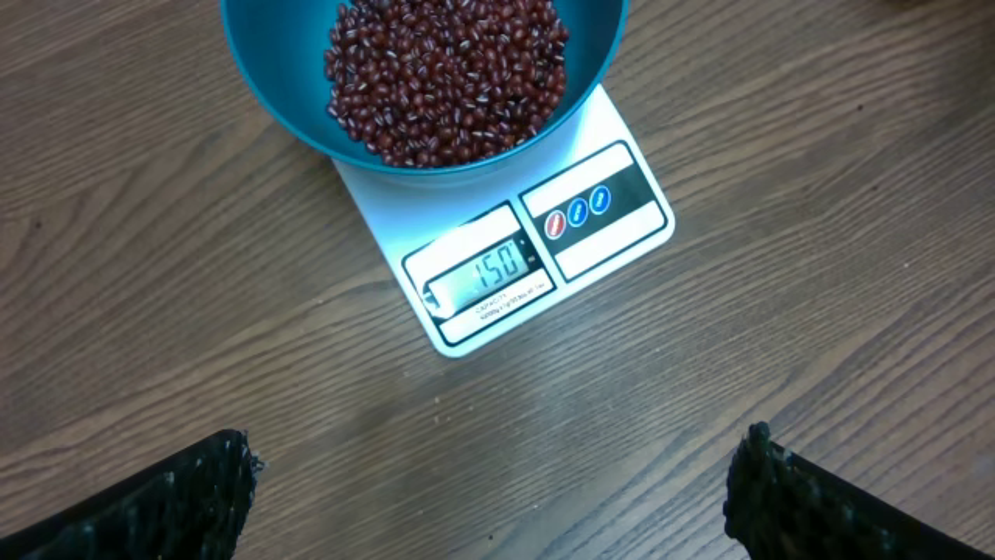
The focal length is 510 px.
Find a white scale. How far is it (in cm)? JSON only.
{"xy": [499, 243], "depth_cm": 27.7}
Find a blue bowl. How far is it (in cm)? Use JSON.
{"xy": [274, 28], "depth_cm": 22.9}
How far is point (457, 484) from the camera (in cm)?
28.1
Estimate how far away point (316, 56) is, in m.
0.257
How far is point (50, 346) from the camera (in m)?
0.287
